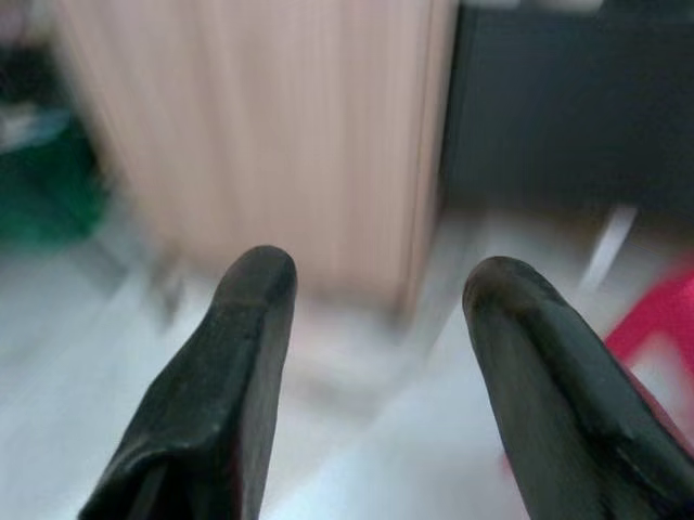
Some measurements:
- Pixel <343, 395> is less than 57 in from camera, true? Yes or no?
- Yes
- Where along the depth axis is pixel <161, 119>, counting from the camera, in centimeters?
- It's roughly 69.3 cm from the lens.
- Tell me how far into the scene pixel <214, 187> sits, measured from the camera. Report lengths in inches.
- The camera is 29.9 in from pixel <214, 187>.
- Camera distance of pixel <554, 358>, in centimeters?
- It's roughly 6.6 cm from the lens.
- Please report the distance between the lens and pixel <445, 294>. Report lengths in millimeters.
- That's 944 mm.
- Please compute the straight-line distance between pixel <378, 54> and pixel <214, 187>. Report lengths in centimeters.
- I get 37.8 cm.
